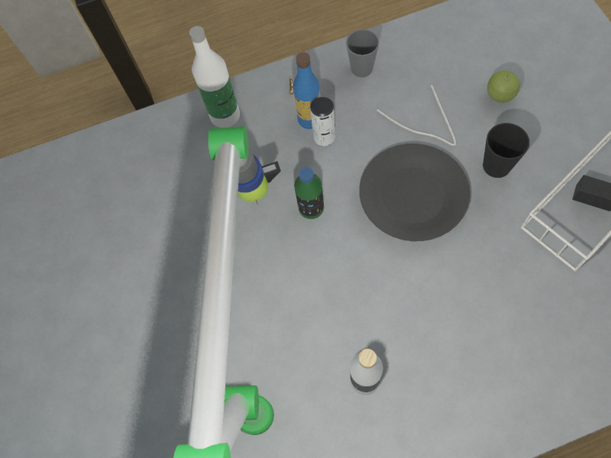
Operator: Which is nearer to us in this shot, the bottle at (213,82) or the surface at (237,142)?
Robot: The surface at (237,142) is in front.
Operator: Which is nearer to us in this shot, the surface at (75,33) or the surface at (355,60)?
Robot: The surface at (355,60) is in front.
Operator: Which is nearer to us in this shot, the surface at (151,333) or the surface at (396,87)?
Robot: The surface at (151,333) is in front.
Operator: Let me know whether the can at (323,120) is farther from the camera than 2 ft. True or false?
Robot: True
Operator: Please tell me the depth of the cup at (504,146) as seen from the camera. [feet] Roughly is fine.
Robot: Depth: 5 ft.
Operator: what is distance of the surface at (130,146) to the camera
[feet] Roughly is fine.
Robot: It's 5 ft away.
